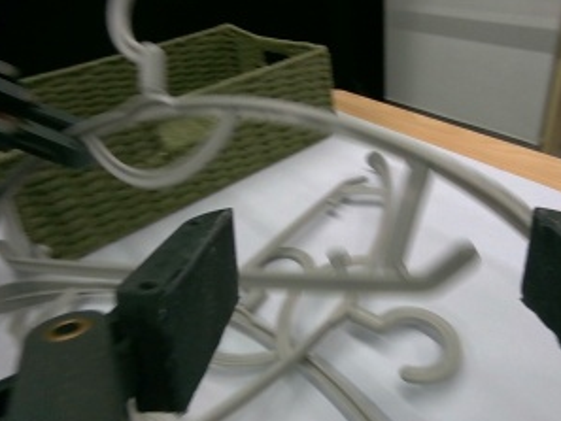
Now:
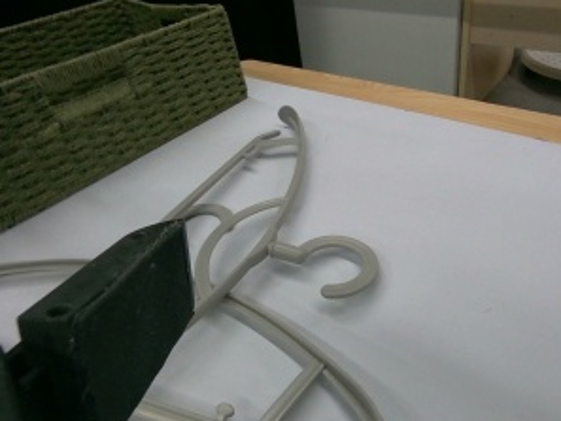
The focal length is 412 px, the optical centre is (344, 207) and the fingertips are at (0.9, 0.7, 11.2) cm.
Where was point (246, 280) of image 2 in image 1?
[324, 343]
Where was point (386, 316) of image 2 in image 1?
[464, 412]
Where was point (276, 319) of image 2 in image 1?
[349, 391]
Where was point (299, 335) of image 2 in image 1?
[373, 417]
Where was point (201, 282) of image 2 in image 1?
[281, 336]
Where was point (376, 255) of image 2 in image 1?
[460, 340]
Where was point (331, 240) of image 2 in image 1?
[413, 313]
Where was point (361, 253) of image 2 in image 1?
[444, 334]
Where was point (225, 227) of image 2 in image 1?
[308, 278]
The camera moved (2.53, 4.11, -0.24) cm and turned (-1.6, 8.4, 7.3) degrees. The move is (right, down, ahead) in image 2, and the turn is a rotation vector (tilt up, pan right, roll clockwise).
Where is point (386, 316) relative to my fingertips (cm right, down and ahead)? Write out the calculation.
Match in image 1: (464, 412)
Lens distortion: small
Without the rotation = (464, 412) rotated by (1.6, -8.4, -7.3) degrees = (423, 379)
Shift in y = 379 - 316 = 63 px
Pixels from centre = 379 - 207 = 172 px
Depth = (focal length * move down - pixels from centre * move ahead) / shift = (412 * 4.11 - 172 * (-0.24)) / 63 = (1693.32 - (-41.28)) / 63 = 1734.6 / 63 = 27.5 cm
Right of the camera = (x - centre x) * depth / focal length = (386 - 344) * 27.5 / 412 = 2.8 cm
Down from the camera = (y - centre y) * depth / focal length = (316 - 207) * 27.5 / 412 = 7.3 cm
From the fingertips = (right, down, depth) - fingertips = (2.8, 7.3, 27.5) - (0.9, 0.7, 11.2) = (1.9, 6.6, 16.3) cm
Would the fingertips close on that exact spot? no
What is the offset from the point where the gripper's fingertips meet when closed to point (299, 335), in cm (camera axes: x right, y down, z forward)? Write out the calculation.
Match in image 1: (373, 417)
Lens distortion: small
Without the rotation = (373, 417) rotated by (1.6, -8.4, -7.3) degrees = (338, 400)
Shift in y = 400 - 335 = 65 px
Pixels from centre = 400 - 207 = 193 px
Depth = (focal length * move down - pixels from centre * move ahead) / shift = (412 * 4.11 - 193 * (-0.24)) / 65 = (1693.32 - (-46.32)) / 65 = 1739.64 / 65 = 26.8 cm
Right of the camera = (x - centre x) * depth / focal length = (299 - 344) * 26.8 / 412 = -2.9 cm
Down from the camera = (y - centre y) * depth / focal length = (335 - 207) * 26.8 / 412 = 8.3 cm
From the fingertips = (right, down, depth) - fingertips = (-2.9, 8.3, 26.8) - (0.9, 0.7, 11.2) = (-3.8, 7.6, 15.6) cm
Would the fingertips close on that exact spot? no
